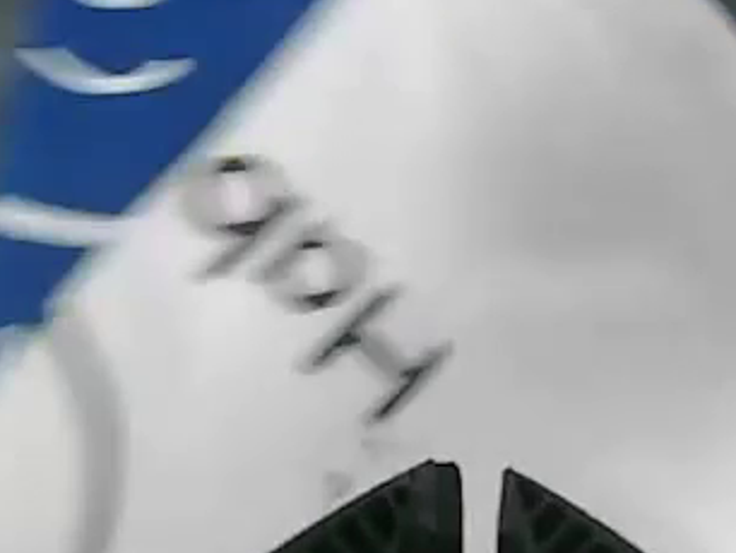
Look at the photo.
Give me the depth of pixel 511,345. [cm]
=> It's 17.8 centimetres away.
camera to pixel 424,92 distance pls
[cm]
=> That's 17.7 centimetres.
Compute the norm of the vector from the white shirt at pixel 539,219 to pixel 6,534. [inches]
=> Roughly 3.7 inches in a straight line.
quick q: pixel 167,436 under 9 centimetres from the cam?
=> No
